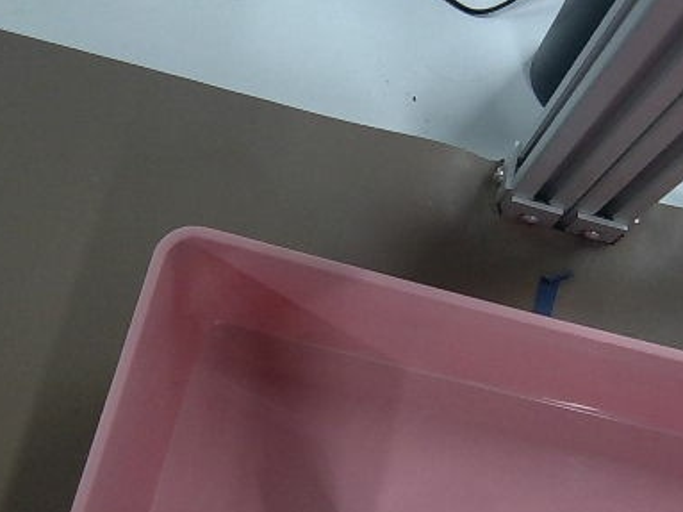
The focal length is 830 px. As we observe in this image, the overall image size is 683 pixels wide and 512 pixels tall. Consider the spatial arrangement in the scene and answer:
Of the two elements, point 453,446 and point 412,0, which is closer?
point 453,446

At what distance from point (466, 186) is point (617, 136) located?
4.33 inches

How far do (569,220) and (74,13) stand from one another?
0.354 metres

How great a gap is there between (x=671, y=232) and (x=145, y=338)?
0.278 m

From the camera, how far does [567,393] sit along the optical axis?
1.233ft

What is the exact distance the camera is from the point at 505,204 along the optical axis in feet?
1.336

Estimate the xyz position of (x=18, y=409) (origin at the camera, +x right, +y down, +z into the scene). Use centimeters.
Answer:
(-14.2, 6.8, 37.5)

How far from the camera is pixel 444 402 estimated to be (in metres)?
0.388

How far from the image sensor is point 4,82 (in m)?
0.423

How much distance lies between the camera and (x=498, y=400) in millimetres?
391

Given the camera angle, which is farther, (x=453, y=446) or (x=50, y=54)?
(x=50, y=54)

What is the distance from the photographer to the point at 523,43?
22.90 inches

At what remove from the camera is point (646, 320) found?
0.410 meters

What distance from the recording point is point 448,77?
22.38 inches

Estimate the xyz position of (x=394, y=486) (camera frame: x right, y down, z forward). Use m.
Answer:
(0.024, 0.105, 0.375)

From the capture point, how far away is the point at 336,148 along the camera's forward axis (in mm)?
425

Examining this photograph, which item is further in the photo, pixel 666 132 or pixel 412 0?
pixel 412 0

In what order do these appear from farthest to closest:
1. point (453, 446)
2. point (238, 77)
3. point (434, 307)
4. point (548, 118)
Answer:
point (238, 77) → point (453, 446) → point (548, 118) → point (434, 307)

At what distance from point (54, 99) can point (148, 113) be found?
0.150ft

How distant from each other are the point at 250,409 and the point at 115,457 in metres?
0.100

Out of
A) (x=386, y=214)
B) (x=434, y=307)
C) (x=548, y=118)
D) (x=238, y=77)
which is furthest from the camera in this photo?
(x=238, y=77)

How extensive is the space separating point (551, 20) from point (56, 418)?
42.5cm

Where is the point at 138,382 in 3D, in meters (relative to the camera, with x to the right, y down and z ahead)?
(-0.071, 0.045, 0.297)
